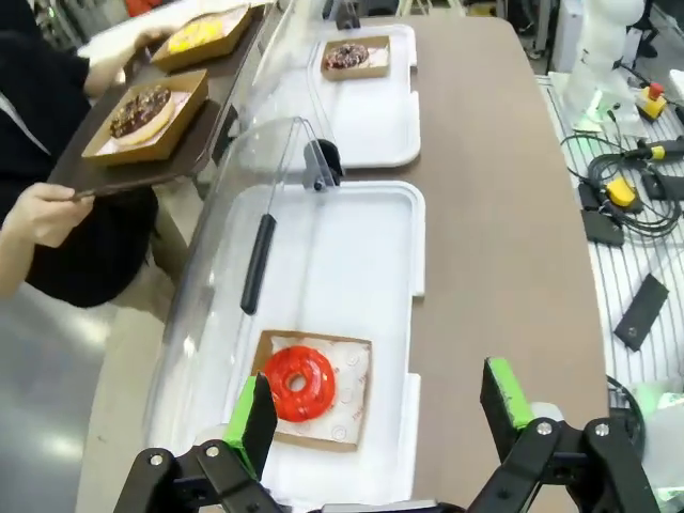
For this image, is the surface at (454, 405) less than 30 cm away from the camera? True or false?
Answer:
false
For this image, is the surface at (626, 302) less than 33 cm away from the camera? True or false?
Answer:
false
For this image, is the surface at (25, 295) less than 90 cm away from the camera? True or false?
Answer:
false
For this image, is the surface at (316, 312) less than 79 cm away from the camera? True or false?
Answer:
true
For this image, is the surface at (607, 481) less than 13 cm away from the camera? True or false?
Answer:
true
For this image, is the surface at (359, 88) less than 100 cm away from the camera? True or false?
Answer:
true
